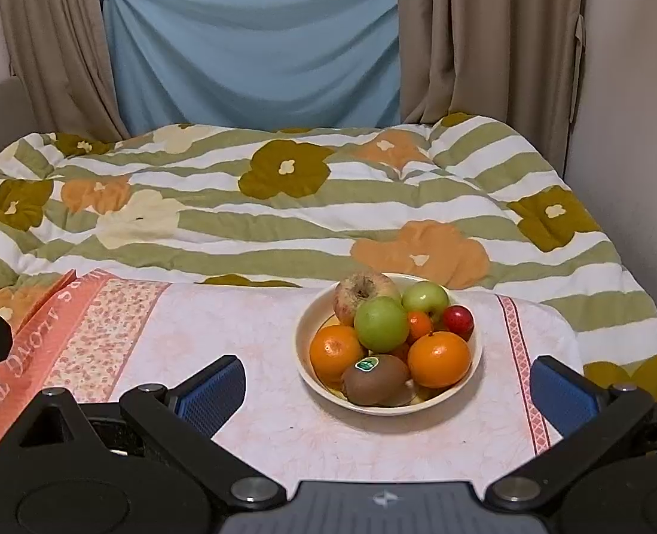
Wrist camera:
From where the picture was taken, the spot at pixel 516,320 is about 50 centimeters away.
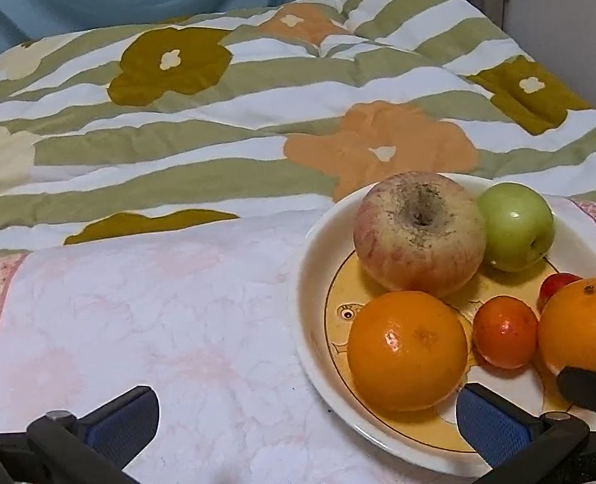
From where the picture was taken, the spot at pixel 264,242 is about 32 centimeters away.
